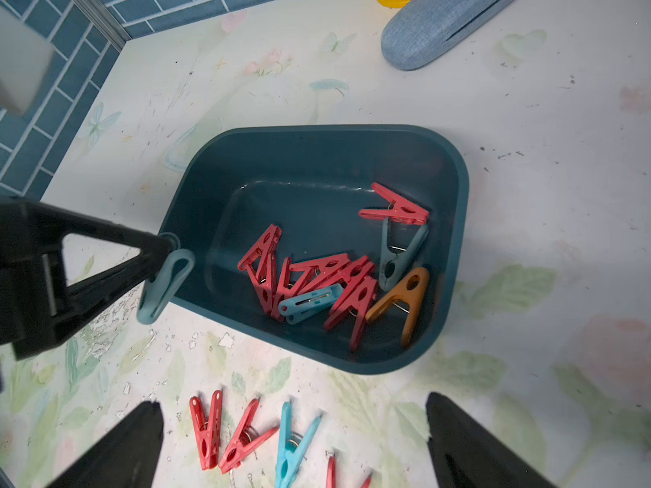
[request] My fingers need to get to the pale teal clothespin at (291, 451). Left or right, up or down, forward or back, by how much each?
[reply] right 0.3 centimetres / down 13.3 centimetres / forward 6.2 centimetres
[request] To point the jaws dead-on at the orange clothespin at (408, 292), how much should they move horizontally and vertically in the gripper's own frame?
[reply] right 9.1 centimetres / down 2.9 centimetres
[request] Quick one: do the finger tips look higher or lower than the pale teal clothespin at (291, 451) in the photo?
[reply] higher
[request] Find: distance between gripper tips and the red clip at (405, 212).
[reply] 19.6 centimetres
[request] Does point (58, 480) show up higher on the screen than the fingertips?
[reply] no
